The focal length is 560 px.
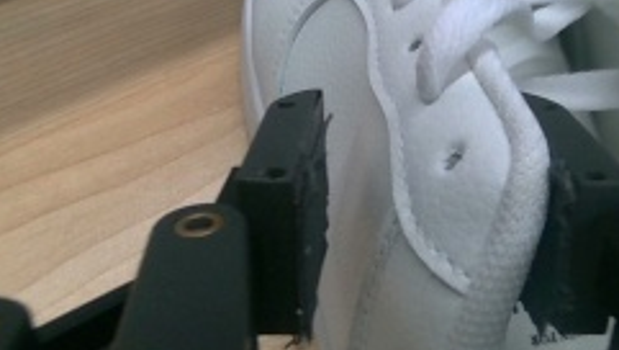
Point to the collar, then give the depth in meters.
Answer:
(486, 315), 0.072 meters

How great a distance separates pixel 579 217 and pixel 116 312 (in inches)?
2.45

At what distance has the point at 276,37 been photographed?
0.483ft

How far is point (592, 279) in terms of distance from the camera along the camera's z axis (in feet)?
0.251

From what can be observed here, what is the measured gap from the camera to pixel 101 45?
0.199 m

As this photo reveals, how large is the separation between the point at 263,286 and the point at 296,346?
0.270 ft

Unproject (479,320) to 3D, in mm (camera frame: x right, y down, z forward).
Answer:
(22, 19, 72)

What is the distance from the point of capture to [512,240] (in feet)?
0.237

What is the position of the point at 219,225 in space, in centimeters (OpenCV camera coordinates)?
(-1.2, 0.7, 7.8)

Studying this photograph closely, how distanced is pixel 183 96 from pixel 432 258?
13.5 centimetres

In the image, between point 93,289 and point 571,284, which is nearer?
point 571,284

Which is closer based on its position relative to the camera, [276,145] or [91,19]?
[276,145]

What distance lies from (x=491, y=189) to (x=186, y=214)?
0.043 meters

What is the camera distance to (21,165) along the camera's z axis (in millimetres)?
181

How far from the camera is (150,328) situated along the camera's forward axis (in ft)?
0.202

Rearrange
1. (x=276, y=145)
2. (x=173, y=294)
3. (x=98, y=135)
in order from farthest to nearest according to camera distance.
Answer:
(x=98, y=135) > (x=276, y=145) > (x=173, y=294)

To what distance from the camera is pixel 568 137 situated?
0.083 metres

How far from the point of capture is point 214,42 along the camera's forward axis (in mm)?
201
